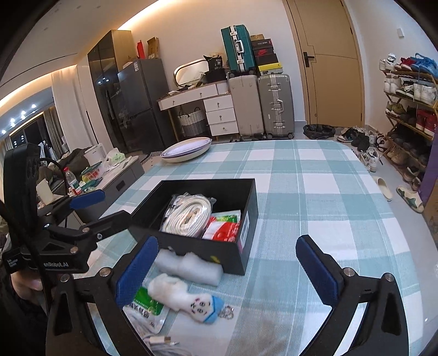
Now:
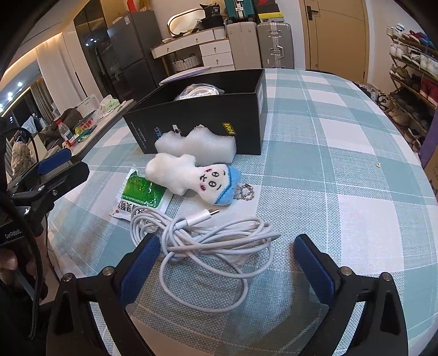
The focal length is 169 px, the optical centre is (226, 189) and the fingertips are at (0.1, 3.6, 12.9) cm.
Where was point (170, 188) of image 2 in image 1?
[168, 306]
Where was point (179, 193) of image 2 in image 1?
[175, 310]
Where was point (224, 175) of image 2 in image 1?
[209, 305]
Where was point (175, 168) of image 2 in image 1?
[171, 294]
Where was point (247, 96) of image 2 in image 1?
[229, 243]
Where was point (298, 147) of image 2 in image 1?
[279, 266]
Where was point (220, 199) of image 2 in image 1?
[206, 320]
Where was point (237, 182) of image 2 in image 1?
[219, 308]
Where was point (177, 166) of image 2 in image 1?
[173, 293]
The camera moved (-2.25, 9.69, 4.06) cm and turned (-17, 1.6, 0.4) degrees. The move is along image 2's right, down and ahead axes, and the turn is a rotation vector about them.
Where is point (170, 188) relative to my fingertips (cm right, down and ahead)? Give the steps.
Match in image 1: (168, 306)
Lens distortion: too large to triangulate
Depth ~ 16.5 cm
Right of the camera ~ -5.8 cm
Down from the camera ~ -0.1 cm
From the fingertips = (right, down, depth) - fingertips = (-5.8, -0.1, 16.5) - (0.1, 3.6, 12.9) = (-5.9, -3.7, 3.6) cm
Is that point where the fingertips would close? no
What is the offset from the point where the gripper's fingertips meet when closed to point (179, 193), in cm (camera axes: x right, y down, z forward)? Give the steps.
Match in image 1: (175, 310)
Lens distortion: too large to triangulate
Depth ~ 16.8 cm
Right of the camera = (x - centre x) * depth / focal length = (179 - 226) * 16.8 / 169 = -4.7 cm
Down from the camera = (y - centre y) * depth / focal length = (193 - 189) * 16.8 / 169 = 0.4 cm
From the fingertips = (right, down, depth) - fingertips = (-4.7, 0.4, 16.8) - (0.1, 3.6, 12.9) = (-4.8, -3.2, 3.9) cm
Is that point where the fingertips would close? no
